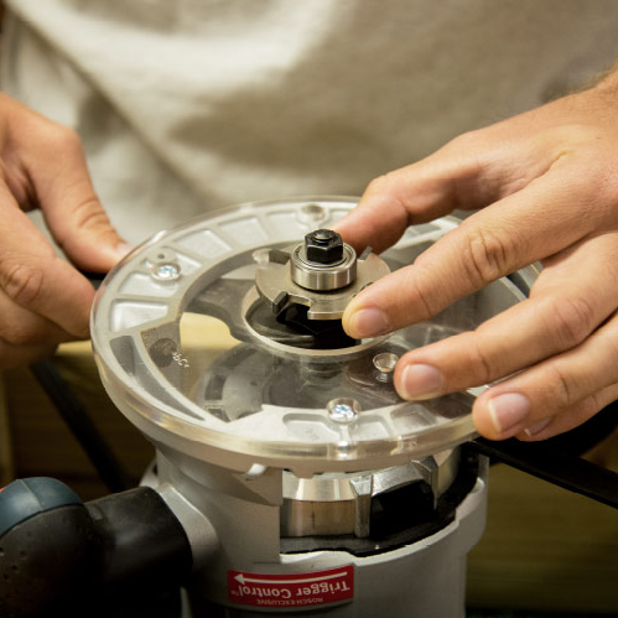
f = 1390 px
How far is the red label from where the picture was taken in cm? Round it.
49 centimeters
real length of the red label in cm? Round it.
4 centimeters
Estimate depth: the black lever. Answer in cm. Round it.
48 centimeters
